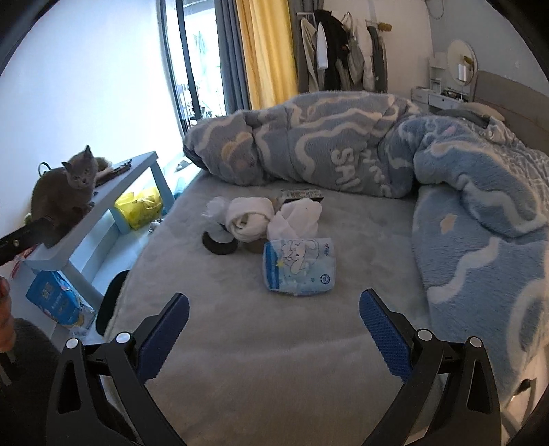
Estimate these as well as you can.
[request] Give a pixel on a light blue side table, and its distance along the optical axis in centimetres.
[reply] [110, 201], 56.1cm
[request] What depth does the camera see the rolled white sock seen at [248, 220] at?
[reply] 25.4cm
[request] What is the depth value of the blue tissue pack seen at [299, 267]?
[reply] 22.0cm
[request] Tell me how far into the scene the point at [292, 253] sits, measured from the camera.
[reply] 22.1cm
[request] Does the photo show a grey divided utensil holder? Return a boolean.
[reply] false
